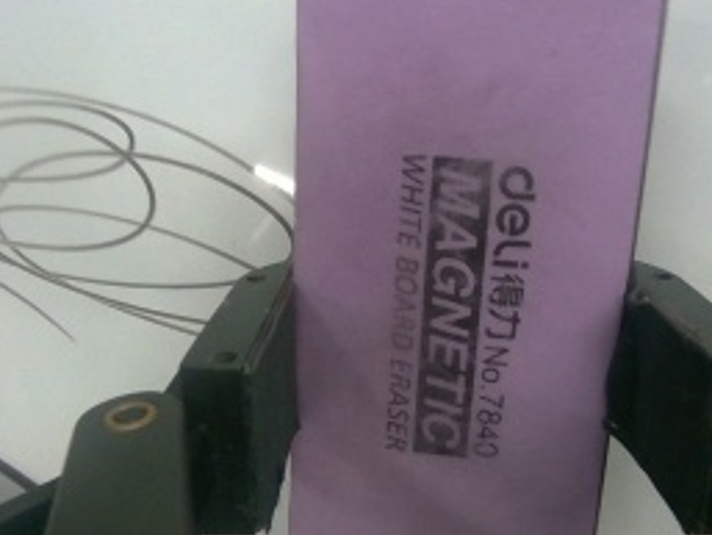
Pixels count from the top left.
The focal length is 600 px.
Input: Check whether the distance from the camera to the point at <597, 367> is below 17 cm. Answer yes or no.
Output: yes
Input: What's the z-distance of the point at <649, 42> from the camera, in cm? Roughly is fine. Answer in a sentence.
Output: The point at <649, 42> lies at roughly 7 cm from the camera.
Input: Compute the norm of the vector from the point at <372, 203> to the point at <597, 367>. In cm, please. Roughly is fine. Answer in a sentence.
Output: Going straight from the point at <372, 203> to the point at <597, 367> covers 4 cm.
